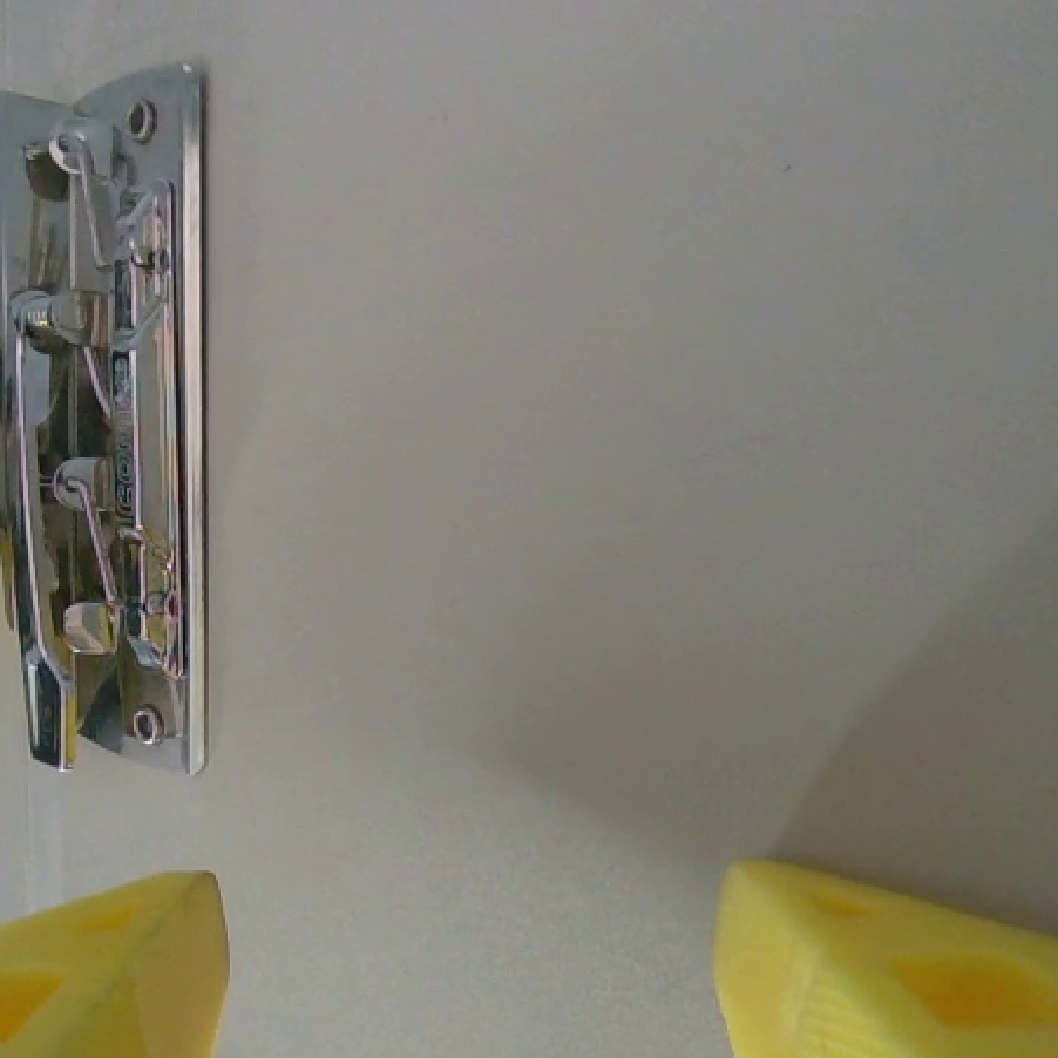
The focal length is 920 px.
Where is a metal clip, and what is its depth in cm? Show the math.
Pixel: (99, 174)
Endpoints: (98, 90), (101, 745)
Apparent span = √((101 - 98)² + (745 - 90)²) = 655 px
True span ≈ 10.3 cm
Depth = focal length × true span / apparent span = 920 × 10.3 / 655 = 14.5 cm
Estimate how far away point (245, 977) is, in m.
0.140
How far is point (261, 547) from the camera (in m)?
0.127
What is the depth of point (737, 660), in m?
0.091
